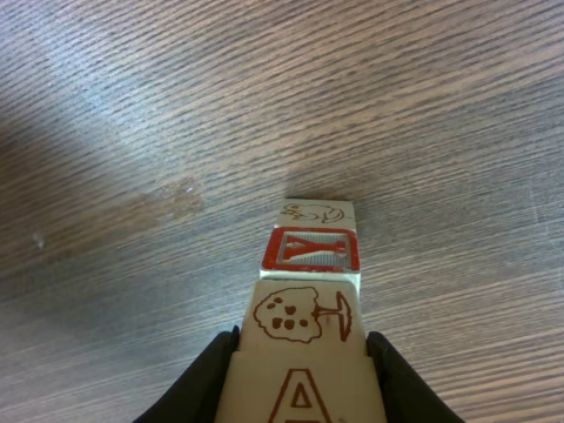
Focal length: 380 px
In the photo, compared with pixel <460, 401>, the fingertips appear higher.
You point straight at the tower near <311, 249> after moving 0.3 cm right and 0.9 cm up.
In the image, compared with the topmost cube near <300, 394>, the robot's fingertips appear higher.
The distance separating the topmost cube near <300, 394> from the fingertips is 2.5 cm.
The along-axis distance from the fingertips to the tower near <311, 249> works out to 3.5 cm.
